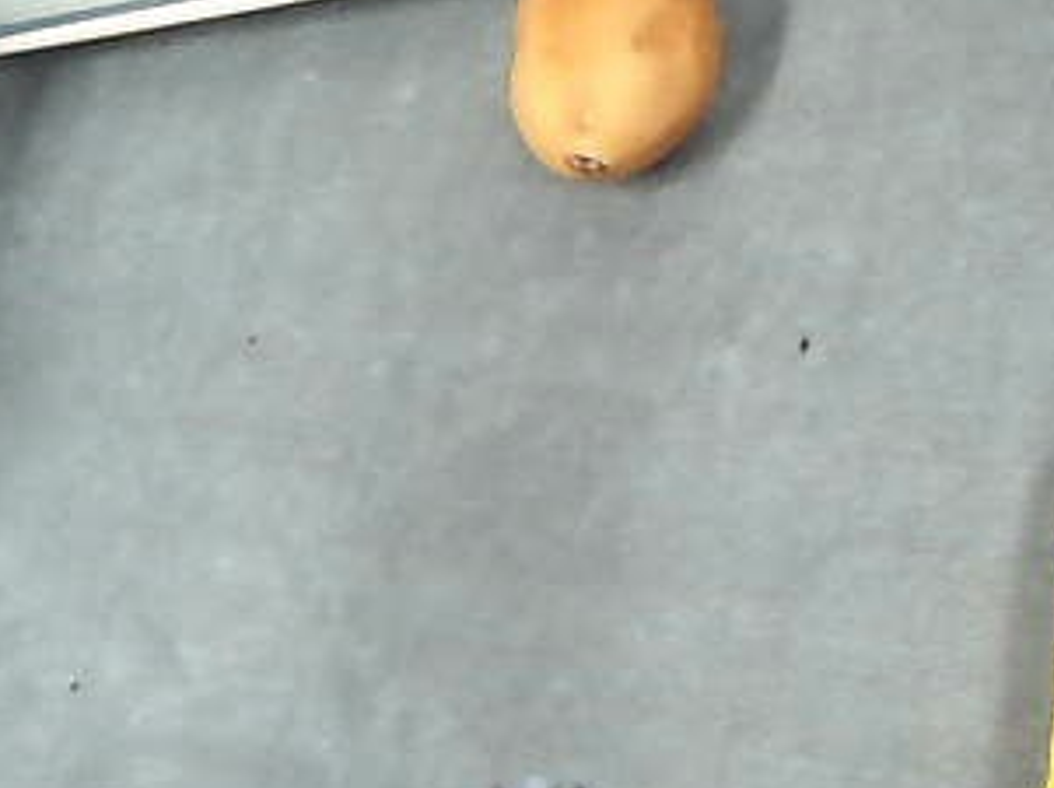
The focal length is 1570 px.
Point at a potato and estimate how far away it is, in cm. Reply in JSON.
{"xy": [614, 64], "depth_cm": 45.6}
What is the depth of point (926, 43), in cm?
46.6
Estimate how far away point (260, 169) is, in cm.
59.3
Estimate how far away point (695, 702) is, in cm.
42.5
